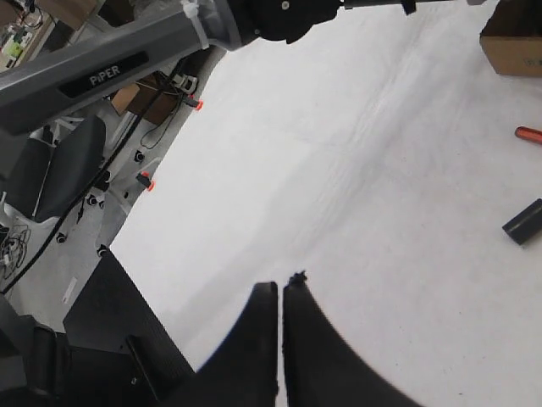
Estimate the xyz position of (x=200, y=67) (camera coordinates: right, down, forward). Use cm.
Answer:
(-50.5, -80.2, 283.0)

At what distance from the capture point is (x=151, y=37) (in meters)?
0.294

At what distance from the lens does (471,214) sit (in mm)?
345

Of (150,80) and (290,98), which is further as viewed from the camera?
(150,80)

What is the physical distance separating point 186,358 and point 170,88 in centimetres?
250.6

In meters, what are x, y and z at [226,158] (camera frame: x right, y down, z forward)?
(-0.073, -0.042, 0.627)

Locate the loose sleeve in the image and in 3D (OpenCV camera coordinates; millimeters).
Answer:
(523, 222), at (178, 26, 301)

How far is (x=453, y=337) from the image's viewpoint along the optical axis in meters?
0.317

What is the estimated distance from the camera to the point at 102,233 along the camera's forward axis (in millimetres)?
2633

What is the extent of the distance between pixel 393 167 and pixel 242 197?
0.727ft

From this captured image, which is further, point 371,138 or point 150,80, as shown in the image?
point 150,80

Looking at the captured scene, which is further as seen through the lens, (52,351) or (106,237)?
(106,237)

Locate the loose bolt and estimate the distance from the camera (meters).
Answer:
(528, 133), 0.330 meters

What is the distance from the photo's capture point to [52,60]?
28.3 centimetres

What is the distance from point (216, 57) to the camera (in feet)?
8.962

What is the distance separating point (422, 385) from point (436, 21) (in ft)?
1.190

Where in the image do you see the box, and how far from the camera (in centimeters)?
[511, 47], 33.3 centimeters

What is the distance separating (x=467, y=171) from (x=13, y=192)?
248.1cm

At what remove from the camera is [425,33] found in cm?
45.9

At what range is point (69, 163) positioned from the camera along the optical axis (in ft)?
7.552
